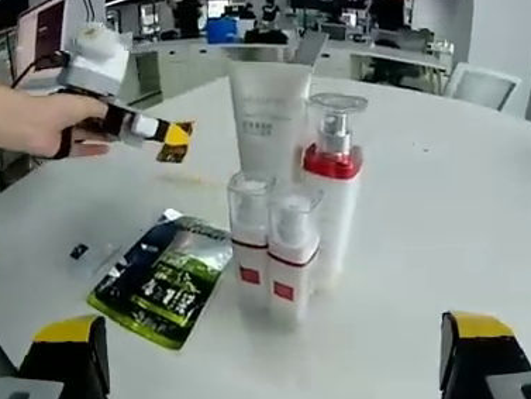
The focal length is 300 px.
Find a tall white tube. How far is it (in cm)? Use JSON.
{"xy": [269, 119], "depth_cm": 20.7}
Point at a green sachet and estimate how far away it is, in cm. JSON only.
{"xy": [165, 279], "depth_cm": 26.5}
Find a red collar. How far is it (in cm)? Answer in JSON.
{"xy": [331, 164], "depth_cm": 19.6}
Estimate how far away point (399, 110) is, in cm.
74.3
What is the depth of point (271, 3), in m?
4.772
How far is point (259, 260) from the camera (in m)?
0.200
